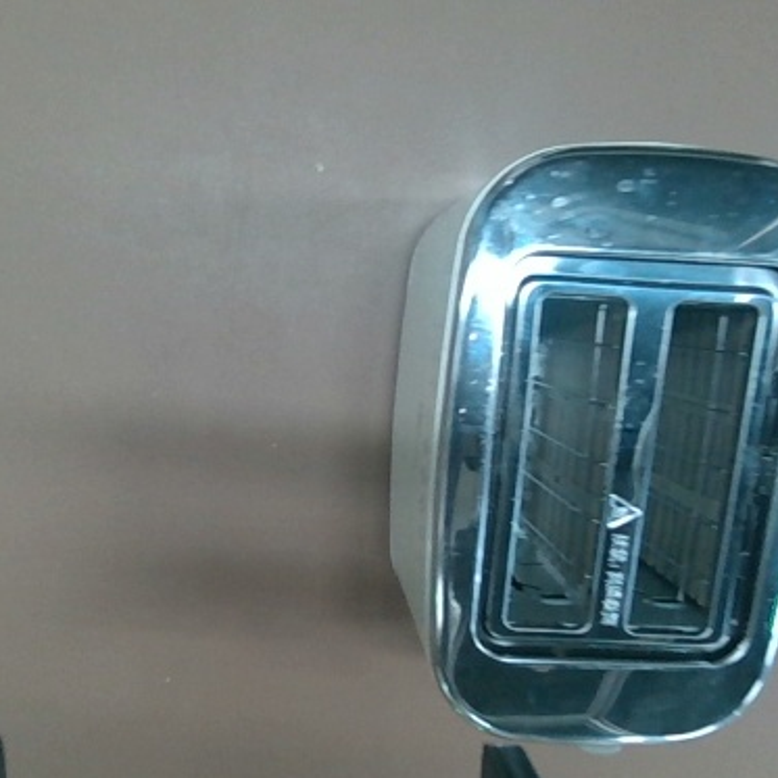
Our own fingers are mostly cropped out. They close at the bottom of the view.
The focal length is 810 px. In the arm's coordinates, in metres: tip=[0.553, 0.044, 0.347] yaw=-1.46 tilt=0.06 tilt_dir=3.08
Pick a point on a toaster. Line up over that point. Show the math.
Toaster: pixel (630, 487)
Spot straight below the gripper: (286, 466)
Error right in the picture: about 0.146 m
Error up in the picture: about 0.021 m (measured in the arm's xy plane; from this camera angle, the point appears below the landing spot)
Picture right, in the arm's axes = (cos(yaw), sin(yaw)) = (cos(-1.46), sin(-1.46)) = (0.111, -0.994)
Picture up, in the arm's axes = (-sin(yaw), cos(yaw)) = (0.994, 0.111)
Move = error right * picture right + error up * picture up = 0.146 * (0.111, -0.994) + 0.021 * (0.994, 0.111) = (0.037, -0.143) m
Goal = tip + move = (0.553, 0.044) + (0.037, -0.143) = (0.590, -0.099) m
Length of the move = sqrt(0.037^2 + (-0.143)^2) = 0.148 m
Lined up to begin with (within 0.02 m)? 0.148 >= 0.02, so no
